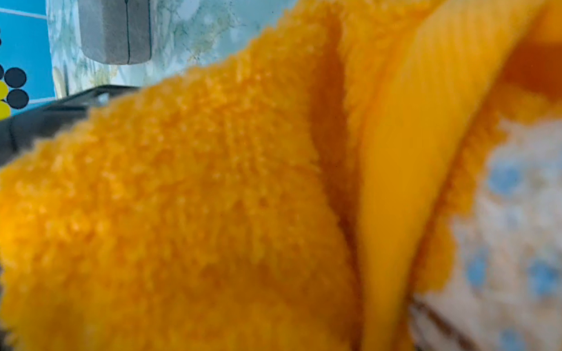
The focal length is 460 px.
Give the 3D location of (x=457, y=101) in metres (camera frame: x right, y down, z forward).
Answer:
(0.023, -0.009, 0.059)

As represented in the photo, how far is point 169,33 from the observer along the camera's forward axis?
1.019ft

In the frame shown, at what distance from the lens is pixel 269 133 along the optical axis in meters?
0.065

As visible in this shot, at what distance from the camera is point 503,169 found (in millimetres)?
59

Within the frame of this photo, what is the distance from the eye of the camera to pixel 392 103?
64 millimetres

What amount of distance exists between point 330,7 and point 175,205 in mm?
38

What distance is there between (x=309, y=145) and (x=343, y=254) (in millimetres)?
15

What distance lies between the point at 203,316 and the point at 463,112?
0.042 m

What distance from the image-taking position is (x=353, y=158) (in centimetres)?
6.7

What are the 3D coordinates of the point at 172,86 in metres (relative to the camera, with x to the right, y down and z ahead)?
(-0.016, -0.012, 0.068)

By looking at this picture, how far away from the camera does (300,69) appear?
0.068 meters

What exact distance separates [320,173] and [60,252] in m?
0.036

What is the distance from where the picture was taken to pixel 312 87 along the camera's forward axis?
68 millimetres

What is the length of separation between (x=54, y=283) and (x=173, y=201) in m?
0.017

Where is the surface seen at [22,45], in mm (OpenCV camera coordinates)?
(-370, -177, 659)

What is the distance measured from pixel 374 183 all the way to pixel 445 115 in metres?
0.013

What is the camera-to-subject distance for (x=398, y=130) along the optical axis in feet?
0.208

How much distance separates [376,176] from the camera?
65mm
